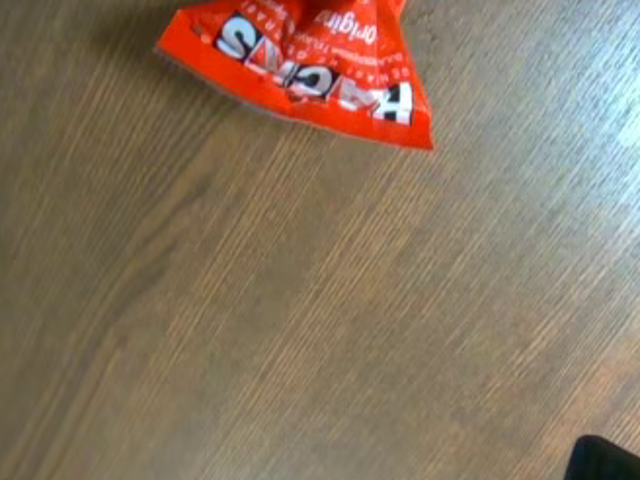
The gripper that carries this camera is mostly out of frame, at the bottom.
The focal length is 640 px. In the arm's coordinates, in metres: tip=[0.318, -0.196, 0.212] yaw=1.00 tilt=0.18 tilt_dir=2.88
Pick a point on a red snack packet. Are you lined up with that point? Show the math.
Red snack packet: pixel (295, 41)
Where the gripper would land: (285, 191)
Gap right in the image ≈ 0.003 m
Gap up in the image ≈ 0.067 m
Image right, in the arm's axes = (cos(yaw), sin(yaw)) = (cos(1.00), sin(1.00)) = (0.540, 0.841)
Image up, in the arm's axes = (-sin(yaw), cos(yaw)) = (-0.841, 0.540)
Move = gap right × image right + gap up × image up = 0.003 × (0.540, 0.841) + 0.067 × (-0.841, 0.540) = (-0.055, 0.039) m
Goal = tip + move = (0.318, -0.196) + (-0.055, 0.039) = (0.263, -0.157) m
Length of the move = √((-0.055)² + 0.039²) = 0.067 m
Lined up (within 0.02 m)? 0.067 ≥ 0.02, so no
